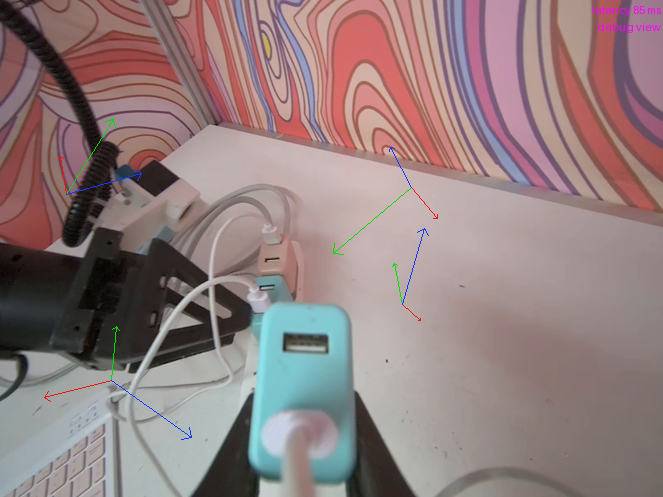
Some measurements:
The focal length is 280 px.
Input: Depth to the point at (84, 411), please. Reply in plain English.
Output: I'd say 10 inches.
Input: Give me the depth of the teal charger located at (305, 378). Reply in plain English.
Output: The teal charger located at (305, 378) sits about 3 inches away.
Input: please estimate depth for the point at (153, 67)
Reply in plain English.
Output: I'd say 22 inches.
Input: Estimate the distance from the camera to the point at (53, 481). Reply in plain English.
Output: Somewhere near 9 inches.
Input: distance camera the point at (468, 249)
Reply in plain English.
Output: Approximately 11 inches.
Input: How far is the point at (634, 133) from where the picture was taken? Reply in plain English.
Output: 10 inches or so.
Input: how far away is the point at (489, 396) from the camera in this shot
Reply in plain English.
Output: 8 inches or so.
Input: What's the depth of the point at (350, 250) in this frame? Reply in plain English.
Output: Roughly 12 inches from the viewpoint.
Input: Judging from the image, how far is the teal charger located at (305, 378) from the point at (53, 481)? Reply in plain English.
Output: Somewhere around 12 inches.
